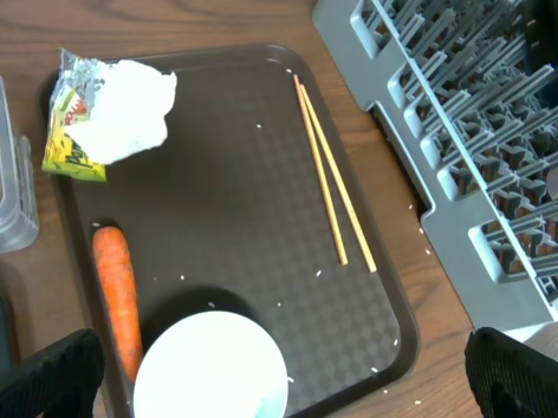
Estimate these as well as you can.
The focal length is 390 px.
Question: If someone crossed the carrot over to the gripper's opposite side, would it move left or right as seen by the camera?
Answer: right

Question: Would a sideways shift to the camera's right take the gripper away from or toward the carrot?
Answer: away from

